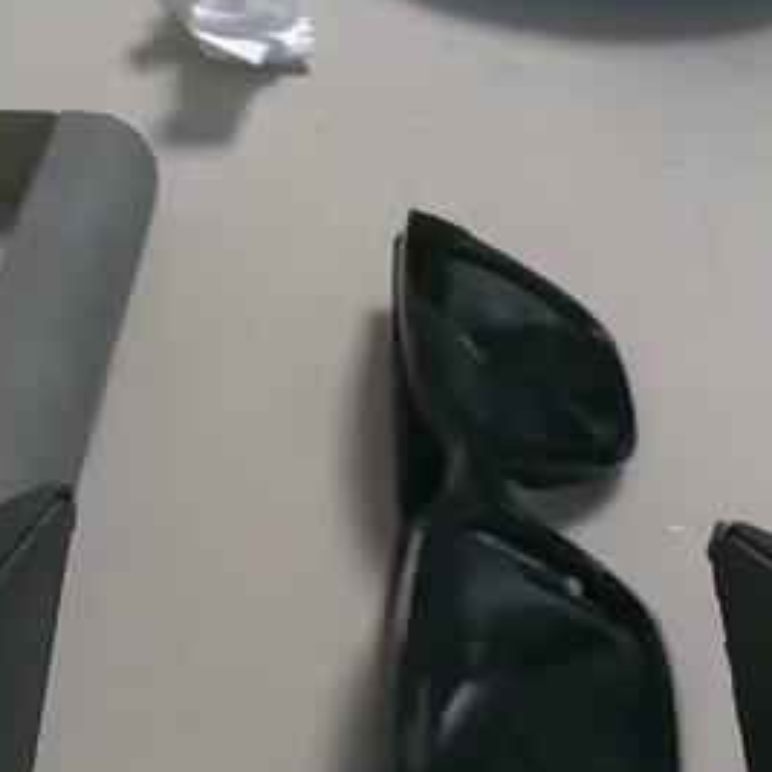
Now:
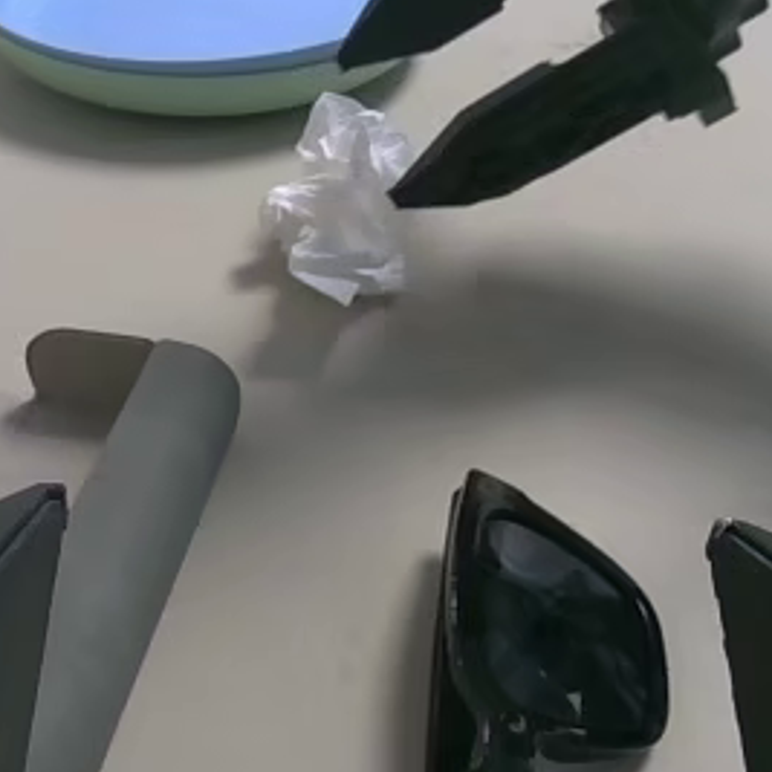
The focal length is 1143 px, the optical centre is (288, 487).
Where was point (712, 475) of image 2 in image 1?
[654, 202]
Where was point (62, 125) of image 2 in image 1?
out of view
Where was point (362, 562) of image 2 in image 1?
[306, 321]
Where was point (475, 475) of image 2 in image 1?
[416, 216]
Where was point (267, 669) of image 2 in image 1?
[220, 435]
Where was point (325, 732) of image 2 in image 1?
[289, 489]
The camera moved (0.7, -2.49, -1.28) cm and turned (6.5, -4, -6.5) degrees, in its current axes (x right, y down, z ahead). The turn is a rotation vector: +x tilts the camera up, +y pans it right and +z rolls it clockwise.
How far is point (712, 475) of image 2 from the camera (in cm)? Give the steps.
Match in image 1: (654, 202)
Lens distortion: small
With the camera's turn undone = (654, 202) rotated by (-6.5, 4, 6.5) degrees = (759, 378)
Disparity in y = 378 − 475 = -97 px
Pixels from centre = 378 − 487 = -109 px
Depth = (focal length × move down − pixels from centre × move ahead) / disparity = (1143 × (-2.49) − (-109) × (-1.28)) / (-97) = (-2846.07 − 139.52) / (-97) = -2985.59 / (-97) = 30.8 cm
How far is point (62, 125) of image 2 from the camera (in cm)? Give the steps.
Match in image 1: out of view, so can't triangulate
Estimated depth ≈ 43.2 cm
